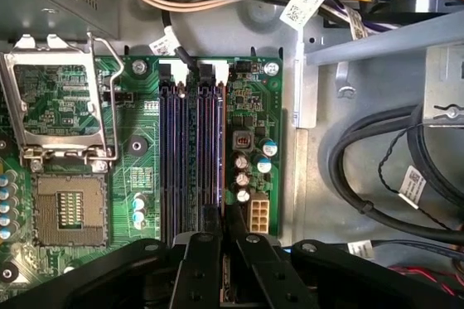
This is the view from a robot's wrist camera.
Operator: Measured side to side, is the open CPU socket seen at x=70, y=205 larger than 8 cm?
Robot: no
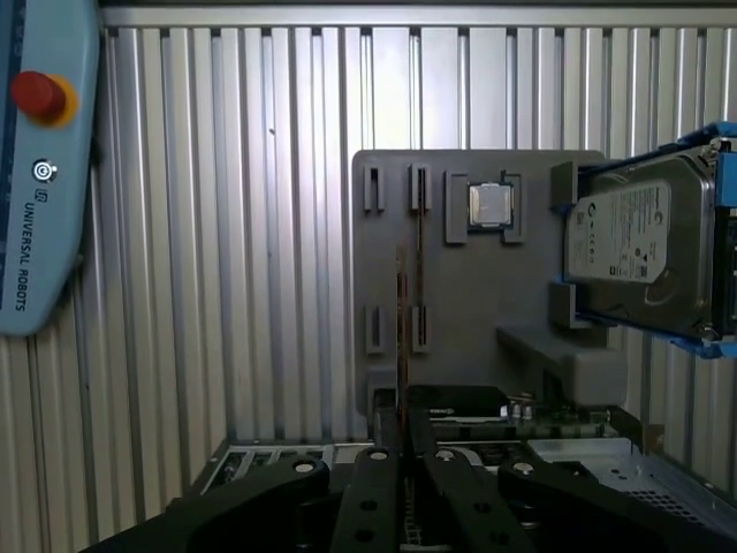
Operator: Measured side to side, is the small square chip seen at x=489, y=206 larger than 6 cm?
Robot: no
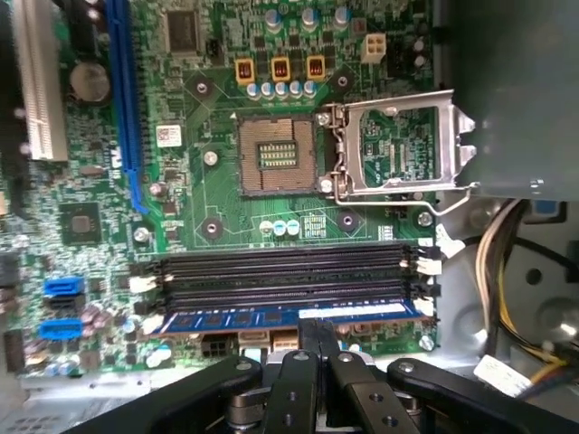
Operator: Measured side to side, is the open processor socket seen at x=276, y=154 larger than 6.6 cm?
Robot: no
